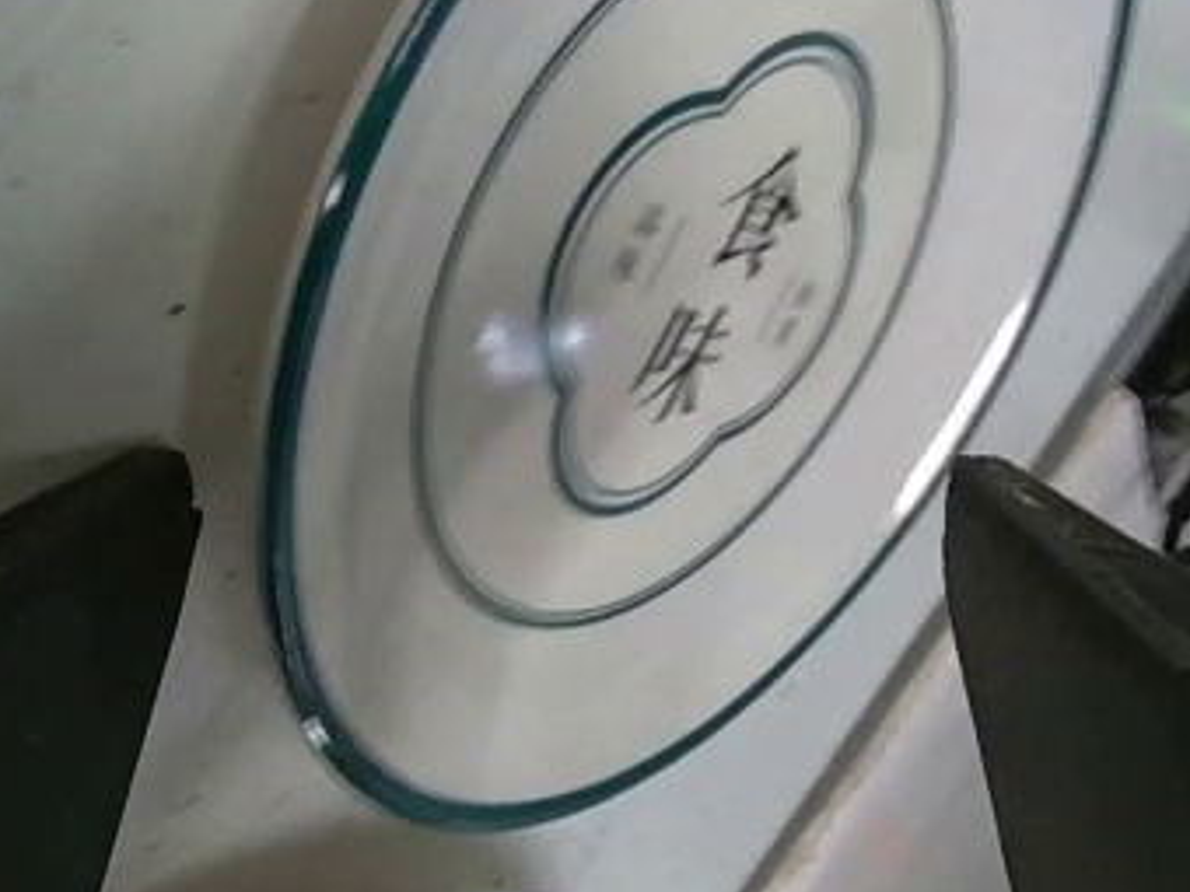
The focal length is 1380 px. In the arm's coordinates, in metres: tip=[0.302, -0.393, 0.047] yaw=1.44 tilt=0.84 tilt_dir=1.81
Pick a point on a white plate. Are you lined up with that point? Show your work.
White plate: at (722, 131)
Spot straight below the gripper: (409, 382)
Gap right in the picture ≈ 0.061 m
Gap up in the picture ≈ 0.008 m
Picture right, in the arm's axes = (cos(yaw), sin(yaw)) = (cos(1.44), sin(1.44)) = (0.130, 0.991)
Picture up, in the arm's axes = (-sin(yaw), cos(yaw)) = (-0.991, 0.130)
Move = gap right × picture right + gap up × picture up = 0.061 × (0.130, 0.991) + 0.008 × (-0.991, 0.130) = (0.000, 0.061) m
Target = tip + move = (0.302, -0.393) + (0.000, 0.061) = (0.302, -0.332) m
Distance to move = √(0.000² + 0.061²) = 0.061 m
Lined up (within 0.02 m)? 0.061 ≥ 0.02, so no
